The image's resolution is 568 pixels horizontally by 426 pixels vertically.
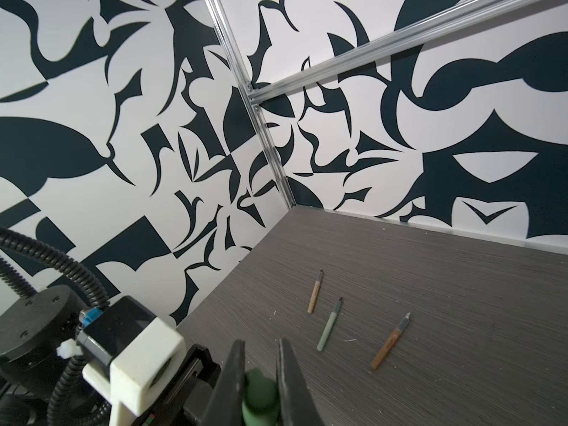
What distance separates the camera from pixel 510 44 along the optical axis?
1.331 ft

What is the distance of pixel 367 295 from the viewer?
54.2 centimetres

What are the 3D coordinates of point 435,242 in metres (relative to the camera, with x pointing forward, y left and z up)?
(0.592, -0.346, -0.066)

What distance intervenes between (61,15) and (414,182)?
872mm

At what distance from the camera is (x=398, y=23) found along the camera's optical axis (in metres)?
0.47

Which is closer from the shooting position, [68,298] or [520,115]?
[68,298]

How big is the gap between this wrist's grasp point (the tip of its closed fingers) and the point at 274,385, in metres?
0.02

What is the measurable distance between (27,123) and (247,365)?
671 millimetres

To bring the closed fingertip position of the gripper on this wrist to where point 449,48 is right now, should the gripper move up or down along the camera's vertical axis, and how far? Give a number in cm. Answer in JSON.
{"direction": "up", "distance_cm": 31.9}

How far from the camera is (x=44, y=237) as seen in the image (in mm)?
488

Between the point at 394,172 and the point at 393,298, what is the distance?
11.80 inches

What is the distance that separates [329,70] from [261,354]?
0.62m

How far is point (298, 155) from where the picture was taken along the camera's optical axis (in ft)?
2.73

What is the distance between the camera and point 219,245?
81.2 centimetres

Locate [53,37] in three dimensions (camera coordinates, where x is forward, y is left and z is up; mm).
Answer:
(461, 488, 349)

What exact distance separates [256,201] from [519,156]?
26.68 inches

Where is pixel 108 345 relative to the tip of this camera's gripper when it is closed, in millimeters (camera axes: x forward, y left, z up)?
(17, 77, -11)

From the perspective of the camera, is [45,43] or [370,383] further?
[45,43]

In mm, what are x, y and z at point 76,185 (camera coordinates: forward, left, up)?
(518, 493, 62)

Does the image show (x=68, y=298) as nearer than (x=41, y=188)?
Yes

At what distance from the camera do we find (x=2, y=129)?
42.4cm

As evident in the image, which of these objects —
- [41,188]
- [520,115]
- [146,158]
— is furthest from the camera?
[146,158]

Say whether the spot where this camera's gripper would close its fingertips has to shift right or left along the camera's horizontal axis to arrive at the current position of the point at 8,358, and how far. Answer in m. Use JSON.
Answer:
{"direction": "left", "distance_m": 0.170}

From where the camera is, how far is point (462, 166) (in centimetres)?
54.2

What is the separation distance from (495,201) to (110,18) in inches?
36.72

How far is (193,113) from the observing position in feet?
2.26

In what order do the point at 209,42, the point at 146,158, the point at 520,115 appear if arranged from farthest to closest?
the point at 209,42
the point at 146,158
the point at 520,115
